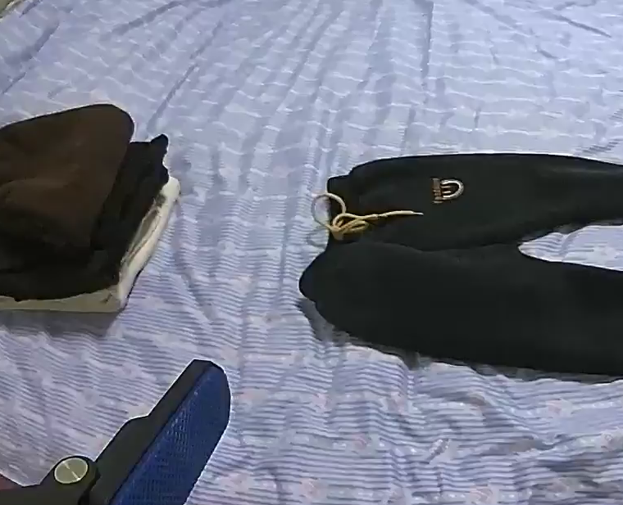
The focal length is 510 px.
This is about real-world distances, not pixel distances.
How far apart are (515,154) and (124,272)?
57.1cm

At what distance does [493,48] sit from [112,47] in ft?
2.746

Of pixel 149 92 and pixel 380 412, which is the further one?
pixel 149 92

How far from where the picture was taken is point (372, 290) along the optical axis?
1.792ft

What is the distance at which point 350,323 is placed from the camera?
0.550 metres

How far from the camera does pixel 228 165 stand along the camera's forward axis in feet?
2.620

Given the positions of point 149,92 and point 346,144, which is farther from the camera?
point 149,92

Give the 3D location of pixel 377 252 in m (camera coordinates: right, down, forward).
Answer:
(0.074, 0.000, 0.562)

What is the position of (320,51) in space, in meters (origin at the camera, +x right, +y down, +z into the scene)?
(0.005, -0.422, 1.010)

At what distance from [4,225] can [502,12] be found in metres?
1.131

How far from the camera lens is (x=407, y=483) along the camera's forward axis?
1.432 feet

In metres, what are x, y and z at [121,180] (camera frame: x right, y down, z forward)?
(-0.263, -0.092, 0.653)

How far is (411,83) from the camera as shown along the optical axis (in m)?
0.862

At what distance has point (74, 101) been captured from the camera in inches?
35.55

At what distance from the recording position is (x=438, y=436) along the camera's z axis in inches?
18.12

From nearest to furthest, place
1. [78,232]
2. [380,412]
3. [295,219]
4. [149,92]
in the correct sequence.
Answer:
[380,412], [78,232], [295,219], [149,92]

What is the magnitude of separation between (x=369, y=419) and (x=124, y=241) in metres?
0.378

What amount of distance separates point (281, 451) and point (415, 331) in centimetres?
18.9

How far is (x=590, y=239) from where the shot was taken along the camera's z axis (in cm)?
56.5

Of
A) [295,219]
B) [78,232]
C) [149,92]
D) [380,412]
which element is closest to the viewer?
[380,412]

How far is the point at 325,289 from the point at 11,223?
17.11 inches

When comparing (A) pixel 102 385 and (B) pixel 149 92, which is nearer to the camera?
(A) pixel 102 385

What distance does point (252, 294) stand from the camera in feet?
2.057
